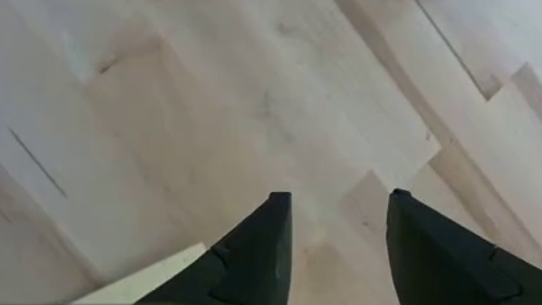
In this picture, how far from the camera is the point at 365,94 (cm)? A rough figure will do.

24 centimetres

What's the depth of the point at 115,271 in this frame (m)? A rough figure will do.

0.21 metres

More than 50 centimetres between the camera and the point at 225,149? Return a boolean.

False

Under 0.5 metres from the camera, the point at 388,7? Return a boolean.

True

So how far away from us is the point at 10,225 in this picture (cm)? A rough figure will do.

20 centimetres

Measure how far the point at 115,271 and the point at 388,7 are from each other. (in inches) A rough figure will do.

8 inches

